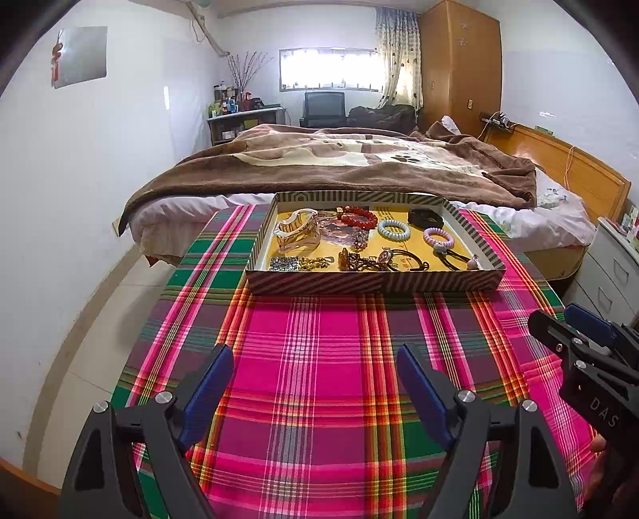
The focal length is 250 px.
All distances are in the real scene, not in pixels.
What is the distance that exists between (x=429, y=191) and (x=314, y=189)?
0.35 meters

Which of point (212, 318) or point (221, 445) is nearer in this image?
point (221, 445)

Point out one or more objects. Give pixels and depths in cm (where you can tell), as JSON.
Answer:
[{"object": "brown blanket", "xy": [340, 168], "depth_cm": 79.2}, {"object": "purple coil tie", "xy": [439, 237]}, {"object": "black band", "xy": [425, 216]}, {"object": "light blue coil hair tie", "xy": [393, 229]}, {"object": "red bead bracelet", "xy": [357, 215]}, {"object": "plaid tablecloth", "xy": [319, 359], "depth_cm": 21.2}]

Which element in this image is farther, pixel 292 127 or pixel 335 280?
pixel 292 127

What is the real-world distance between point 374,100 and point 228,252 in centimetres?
271.4

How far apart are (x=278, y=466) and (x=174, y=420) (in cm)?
11.9

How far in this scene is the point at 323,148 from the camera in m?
0.96

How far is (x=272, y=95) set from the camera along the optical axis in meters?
2.10

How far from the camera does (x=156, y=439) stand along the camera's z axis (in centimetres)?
4.8

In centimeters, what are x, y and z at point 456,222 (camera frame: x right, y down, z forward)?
(24.7, -10.1, 37.6)

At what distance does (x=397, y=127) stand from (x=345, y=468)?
255.5cm

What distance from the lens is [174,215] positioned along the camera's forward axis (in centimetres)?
56.9

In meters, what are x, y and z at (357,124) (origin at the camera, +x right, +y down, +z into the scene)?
(0.398, -1.518, 2.036)

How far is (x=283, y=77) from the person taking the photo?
2.00 metres

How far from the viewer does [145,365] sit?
0.20 meters

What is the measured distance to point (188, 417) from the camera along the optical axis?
0.06m

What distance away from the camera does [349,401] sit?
0.591 ft

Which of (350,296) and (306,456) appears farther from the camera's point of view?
(350,296)
